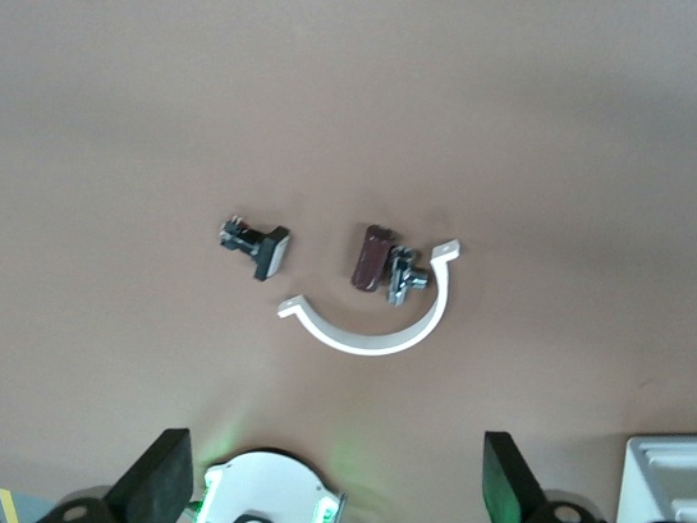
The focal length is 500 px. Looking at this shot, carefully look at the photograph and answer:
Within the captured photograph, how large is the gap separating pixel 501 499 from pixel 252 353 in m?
0.484

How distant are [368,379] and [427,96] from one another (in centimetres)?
32.2

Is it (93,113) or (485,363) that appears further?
(485,363)

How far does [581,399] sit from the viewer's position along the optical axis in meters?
0.545

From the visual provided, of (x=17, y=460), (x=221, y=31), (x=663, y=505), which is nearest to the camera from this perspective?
(x=221, y=31)

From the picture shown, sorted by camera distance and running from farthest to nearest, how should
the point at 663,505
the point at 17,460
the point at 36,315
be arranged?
the point at 17,460 → the point at 36,315 → the point at 663,505

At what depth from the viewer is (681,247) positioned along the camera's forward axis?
0.444 m

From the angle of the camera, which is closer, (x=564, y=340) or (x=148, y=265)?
(x=564, y=340)

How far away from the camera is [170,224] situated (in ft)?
1.694

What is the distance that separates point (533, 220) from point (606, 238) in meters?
0.070

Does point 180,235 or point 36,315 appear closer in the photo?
point 180,235

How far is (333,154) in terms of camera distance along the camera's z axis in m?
0.454

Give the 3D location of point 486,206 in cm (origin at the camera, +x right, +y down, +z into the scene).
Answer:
(12.8, -5.1, 45.5)

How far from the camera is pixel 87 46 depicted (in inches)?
17.38

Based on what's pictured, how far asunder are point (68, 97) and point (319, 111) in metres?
0.235

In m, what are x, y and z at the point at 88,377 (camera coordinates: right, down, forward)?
(-0.335, 0.150, 0.646)

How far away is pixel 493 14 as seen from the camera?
14.97 inches

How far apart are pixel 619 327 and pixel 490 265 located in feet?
0.503

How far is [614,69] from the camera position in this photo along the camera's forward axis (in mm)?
384

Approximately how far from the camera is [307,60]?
0.418 m

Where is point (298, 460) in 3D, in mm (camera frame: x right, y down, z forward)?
(-67, 268, 663)

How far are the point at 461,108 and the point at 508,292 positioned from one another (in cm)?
19.0

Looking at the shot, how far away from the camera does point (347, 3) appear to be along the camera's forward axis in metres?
0.393
